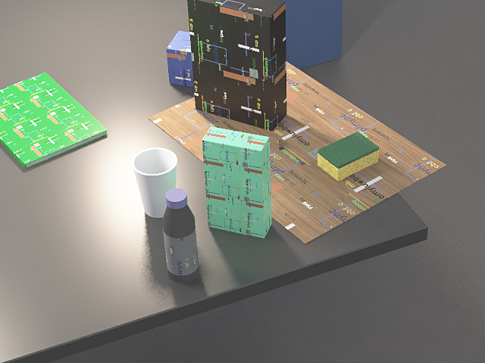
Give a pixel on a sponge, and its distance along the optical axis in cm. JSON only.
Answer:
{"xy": [348, 156], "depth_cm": 175.7}

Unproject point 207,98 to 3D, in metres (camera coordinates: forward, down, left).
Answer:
(1.901, -0.145, 0.062)

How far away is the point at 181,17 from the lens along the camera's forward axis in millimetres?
2190

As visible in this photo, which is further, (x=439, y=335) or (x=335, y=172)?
(x=439, y=335)

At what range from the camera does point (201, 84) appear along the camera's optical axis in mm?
1887

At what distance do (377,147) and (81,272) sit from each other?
0.52 metres

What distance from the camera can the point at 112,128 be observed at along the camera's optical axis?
189.8cm

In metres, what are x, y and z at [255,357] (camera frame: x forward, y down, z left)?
(2.387, 0.386, -0.029)

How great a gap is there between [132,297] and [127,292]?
14 millimetres

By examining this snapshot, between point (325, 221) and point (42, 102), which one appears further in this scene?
point (42, 102)

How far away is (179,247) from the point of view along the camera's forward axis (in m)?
1.54

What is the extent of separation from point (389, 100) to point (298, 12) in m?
0.37

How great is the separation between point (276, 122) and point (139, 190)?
31.5cm

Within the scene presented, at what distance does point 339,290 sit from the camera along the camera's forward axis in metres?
2.54

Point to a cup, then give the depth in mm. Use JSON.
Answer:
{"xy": [154, 178], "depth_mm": 1644}

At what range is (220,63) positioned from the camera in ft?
6.03

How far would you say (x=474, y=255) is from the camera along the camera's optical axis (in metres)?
2.62

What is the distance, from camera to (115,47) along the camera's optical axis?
2.11 m

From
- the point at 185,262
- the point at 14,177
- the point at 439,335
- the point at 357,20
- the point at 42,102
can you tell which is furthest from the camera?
the point at 357,20
